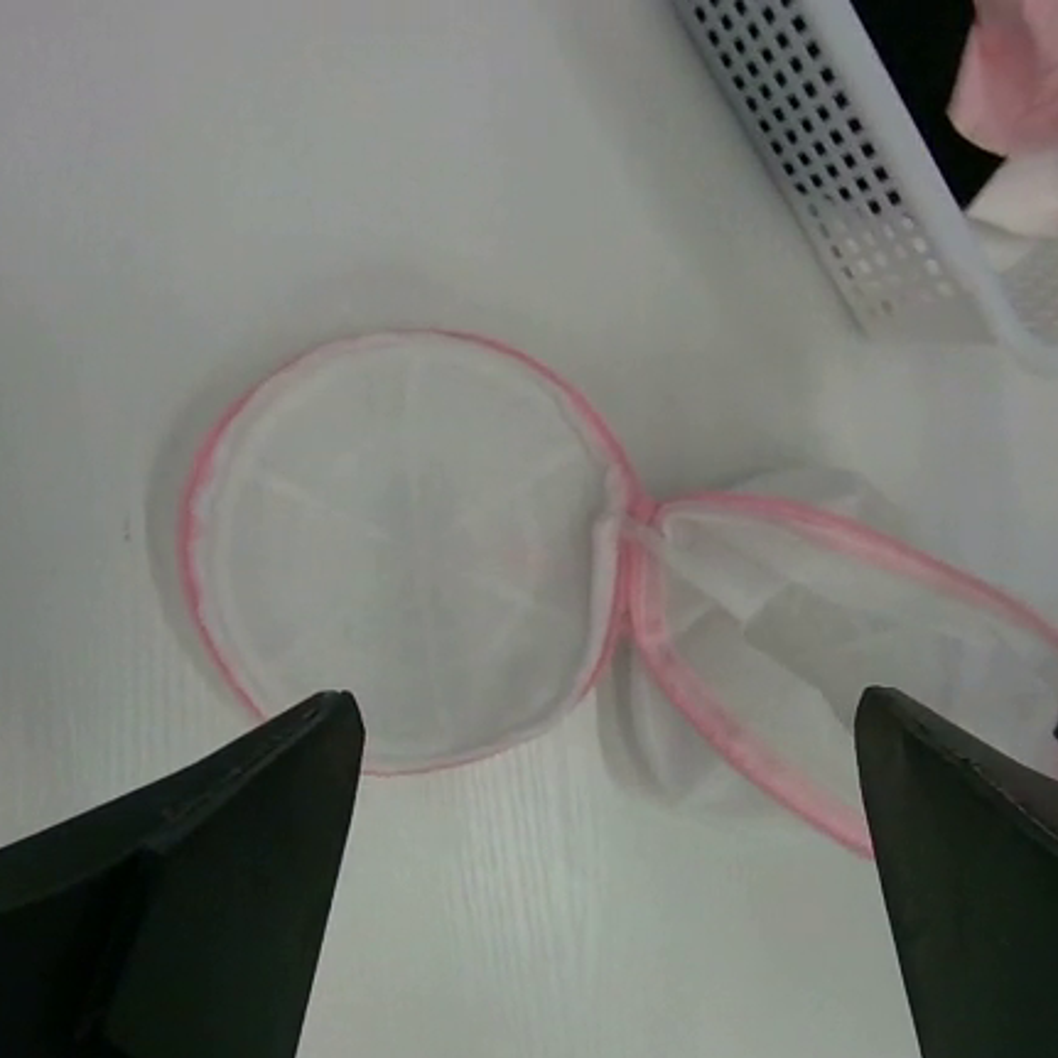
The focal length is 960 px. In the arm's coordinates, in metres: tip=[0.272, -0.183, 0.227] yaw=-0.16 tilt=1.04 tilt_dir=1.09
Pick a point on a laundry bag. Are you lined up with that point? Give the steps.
Laundry bag: at (420, 529)
Spot straight below the gripper: (325, 691)
Error right in the image ≈ 0.033 m
Error up in the image ≈ 0.059 m
Image right, in the arm's axes = (cos(yaw), sin(yaw)) = (cos(-0.16), sin(-0.16)) = (0.987, -0.159)
Image up, in the arm's axes = (-sin(yaw), cos(yaw)) = (0.159, 0.987)
Move = error right × image right + error up × image up = 0.033 × (0.987, -0.159) + 0.059 × (0.159, 0.987) = (0.042, 0.053) m
Target = tip + move = (0.272, -0.183) + (0.042, 0.053) = (0.314, -0.130) m
Distance to move = √(0.042² + 0.053²) = 0.068 m
Lined up (within 0.02 m)? 0.068 ≥ 0.02, so no
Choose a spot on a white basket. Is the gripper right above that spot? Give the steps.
White basket: at (813, 96)
Spot straight below the gripper: (325, 691)
Error right in the image ≈ 0.174 m
Error up in the image ≈ 0.237 m
Image right, in the arm's axes = (cos(yaw), sin(yaw)) = (cos(-0.16), sin(-0.16)) = (0.987, -0.159)
Image up, in the arm's axes = (-sin(yaw), cos(yaw)) = (0.159, 0.987)
Move = error right × image right + error up × image up = 0.174 × (0.987, -0.159) + 0.237 × (0.159, 0.987) = (0.209, 0.206) m
Target = tip + move = (0.272, -0.183) + (0.209, 0.206) = (0.481, 0.023) m
Distance to move = √(0.209² + 0.206²) = 0.293 m
Lined up (within 0.02 m)? 0.293 ≥ 0.02, so no
